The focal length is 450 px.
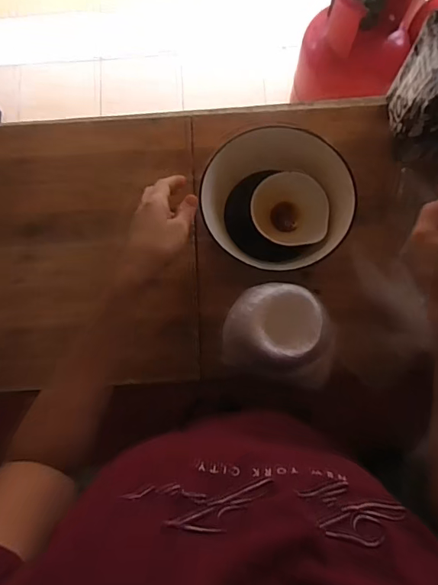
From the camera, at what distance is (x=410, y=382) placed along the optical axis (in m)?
0.568

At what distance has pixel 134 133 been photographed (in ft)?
2.172

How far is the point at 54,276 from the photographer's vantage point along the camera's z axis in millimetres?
658

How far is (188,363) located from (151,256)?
20.5 centimetres

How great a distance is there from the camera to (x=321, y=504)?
0.925 ft

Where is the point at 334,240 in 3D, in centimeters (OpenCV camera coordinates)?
(14.8, -6.7, 57.6)

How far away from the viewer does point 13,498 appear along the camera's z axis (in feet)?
1.202

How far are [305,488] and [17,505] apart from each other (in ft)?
0.760

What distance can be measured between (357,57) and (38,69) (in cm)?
115.4

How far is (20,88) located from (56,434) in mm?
1611

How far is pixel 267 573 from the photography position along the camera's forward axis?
23.9 cm

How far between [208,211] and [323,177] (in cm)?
15.7

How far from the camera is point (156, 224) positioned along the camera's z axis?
0.459 metres

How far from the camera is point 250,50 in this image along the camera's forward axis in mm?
1636

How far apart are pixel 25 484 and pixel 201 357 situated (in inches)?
11.12

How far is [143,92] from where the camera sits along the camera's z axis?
1.635m

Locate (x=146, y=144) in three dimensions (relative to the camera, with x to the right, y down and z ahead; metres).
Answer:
(-0.108, -0.219, 0.668)

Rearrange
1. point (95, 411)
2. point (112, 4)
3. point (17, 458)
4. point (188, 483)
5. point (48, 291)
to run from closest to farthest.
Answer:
point (188, 483) < point (17, 458) < point (95, 411) < point (48, 291) < point (112, 4)

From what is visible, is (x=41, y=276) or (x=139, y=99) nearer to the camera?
(x=41, y=276)

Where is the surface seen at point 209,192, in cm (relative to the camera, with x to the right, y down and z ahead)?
(-1.2, -12.9, 58.3)

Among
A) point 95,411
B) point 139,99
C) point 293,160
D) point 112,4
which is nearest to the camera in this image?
point 95,411

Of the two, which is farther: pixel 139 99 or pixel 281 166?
pixel 139 99

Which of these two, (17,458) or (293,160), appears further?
(293,160)
